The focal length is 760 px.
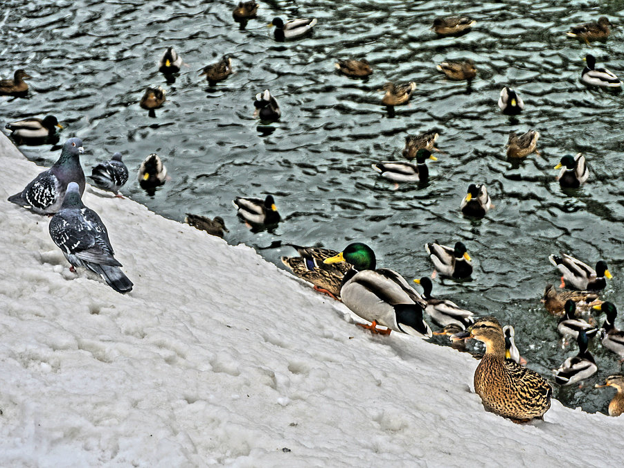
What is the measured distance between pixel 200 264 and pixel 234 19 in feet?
41.2

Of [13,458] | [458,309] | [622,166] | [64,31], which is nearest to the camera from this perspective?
[13,458]

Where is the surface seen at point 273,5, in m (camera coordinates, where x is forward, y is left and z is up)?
(20.64, 1.05, 6.20)

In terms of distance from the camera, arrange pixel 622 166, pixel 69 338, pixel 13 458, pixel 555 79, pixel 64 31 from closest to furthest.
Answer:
pixel 13 458, pixel 69 338, pixel 622 166, pixel 555 79, pixel 64 31

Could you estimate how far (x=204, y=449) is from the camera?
5.00 metres

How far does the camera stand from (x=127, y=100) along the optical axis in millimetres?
17156

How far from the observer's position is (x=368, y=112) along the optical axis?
1618 centimetres

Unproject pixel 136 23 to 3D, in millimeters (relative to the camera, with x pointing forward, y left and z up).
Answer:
(20184, 4624, 5554)

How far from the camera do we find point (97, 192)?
1164cm

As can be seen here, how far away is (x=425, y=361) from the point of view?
8371 mm

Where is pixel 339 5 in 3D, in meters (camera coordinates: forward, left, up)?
(20.49, -0.73, 6.20)

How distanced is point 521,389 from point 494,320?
103 centimetres

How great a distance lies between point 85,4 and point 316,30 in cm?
673

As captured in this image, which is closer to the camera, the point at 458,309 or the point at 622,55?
the point at 458,309

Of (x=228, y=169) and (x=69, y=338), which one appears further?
(x=228, y=169)

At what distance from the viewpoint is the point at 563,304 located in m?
11.3

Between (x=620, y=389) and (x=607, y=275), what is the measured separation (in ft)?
8.55

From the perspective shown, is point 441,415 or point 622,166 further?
point 622,166

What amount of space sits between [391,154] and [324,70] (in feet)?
12.8

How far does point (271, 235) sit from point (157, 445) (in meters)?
8.52

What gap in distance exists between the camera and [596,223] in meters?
13.0

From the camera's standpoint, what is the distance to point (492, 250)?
12.6 m

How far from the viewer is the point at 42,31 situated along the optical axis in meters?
20.2
